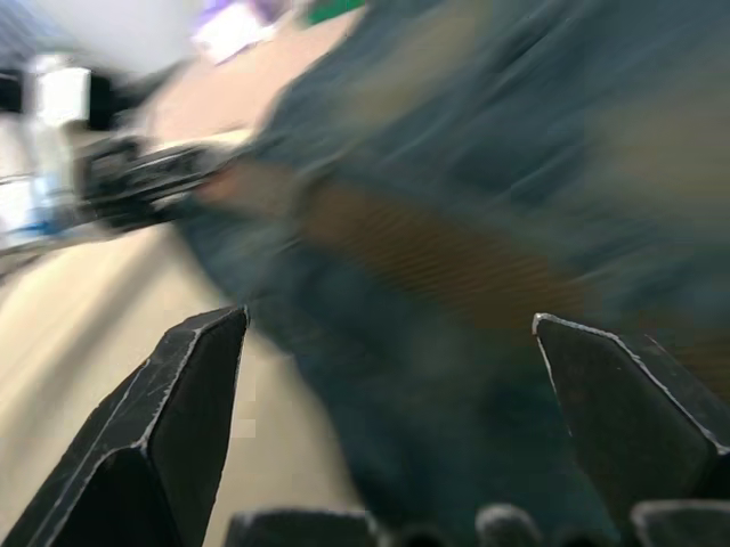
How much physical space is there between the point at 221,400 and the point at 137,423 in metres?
0.024

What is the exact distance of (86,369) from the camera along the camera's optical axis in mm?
355

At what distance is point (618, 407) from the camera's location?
2.91 inches

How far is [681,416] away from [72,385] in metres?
0.406

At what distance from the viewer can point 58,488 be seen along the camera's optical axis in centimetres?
5.4

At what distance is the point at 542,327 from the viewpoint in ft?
0.333

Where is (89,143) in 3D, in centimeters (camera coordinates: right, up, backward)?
(-16.6, 8.1, -26.5)

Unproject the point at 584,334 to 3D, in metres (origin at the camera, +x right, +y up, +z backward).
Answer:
(0.041, -0.011, -0.084)

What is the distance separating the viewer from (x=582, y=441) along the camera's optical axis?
0.086m

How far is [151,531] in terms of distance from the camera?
0.200 ft

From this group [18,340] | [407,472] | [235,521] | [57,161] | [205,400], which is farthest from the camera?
[18,340]

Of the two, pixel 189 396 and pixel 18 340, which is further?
pixel 18 340

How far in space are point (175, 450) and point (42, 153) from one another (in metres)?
0.274

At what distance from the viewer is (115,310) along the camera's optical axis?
0.387 metres

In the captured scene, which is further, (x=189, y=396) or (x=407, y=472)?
(x=407, y=472)

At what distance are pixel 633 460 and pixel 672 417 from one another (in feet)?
0.042

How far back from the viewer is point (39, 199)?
10.49 inches

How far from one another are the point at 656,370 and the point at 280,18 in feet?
2.380

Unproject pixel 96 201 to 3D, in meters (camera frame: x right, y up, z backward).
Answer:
(-0.165, 0.047, -0.271)

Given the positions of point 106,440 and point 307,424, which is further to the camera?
point 307,424

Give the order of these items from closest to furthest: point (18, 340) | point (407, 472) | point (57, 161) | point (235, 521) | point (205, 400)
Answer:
1. point (235, 521)
2. point (205, 400)
3. point (407, 472)
4. point (57, 161)
5. point (18, 340)

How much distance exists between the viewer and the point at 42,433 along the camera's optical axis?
13.01 inches

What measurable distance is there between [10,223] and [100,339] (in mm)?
128
